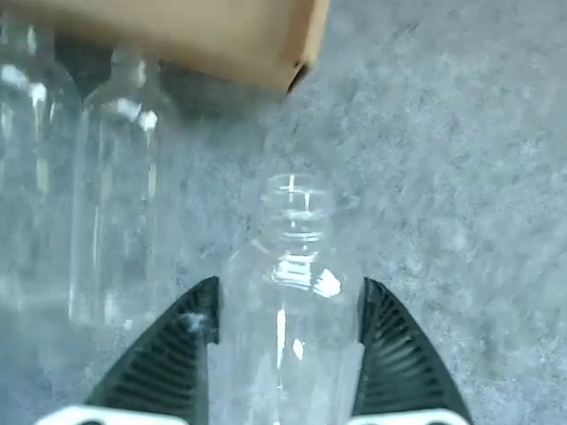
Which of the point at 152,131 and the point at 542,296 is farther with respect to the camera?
the point at 542,296

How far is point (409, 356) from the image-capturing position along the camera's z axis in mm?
93

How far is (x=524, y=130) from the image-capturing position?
22.4cm

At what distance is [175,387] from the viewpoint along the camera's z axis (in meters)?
0.087

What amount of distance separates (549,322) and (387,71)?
0.166m

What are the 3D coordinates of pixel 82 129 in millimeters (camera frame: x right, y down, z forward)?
(-91, -37, 192)

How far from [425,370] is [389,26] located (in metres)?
0.180

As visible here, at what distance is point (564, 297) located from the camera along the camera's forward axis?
0.749 feet

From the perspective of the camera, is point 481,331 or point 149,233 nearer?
point 149,233

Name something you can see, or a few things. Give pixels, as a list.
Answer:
- clear bottle (292, 233)

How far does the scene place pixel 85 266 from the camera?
0.633ft

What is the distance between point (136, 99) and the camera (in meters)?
0.195

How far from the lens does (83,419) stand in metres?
0.070

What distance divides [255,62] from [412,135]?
3.70 inches

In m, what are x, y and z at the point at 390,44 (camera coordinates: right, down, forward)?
(0.055, -0.086, 0.212)

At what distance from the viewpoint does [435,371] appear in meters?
0.088

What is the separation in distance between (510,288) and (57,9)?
24.7 centimetres
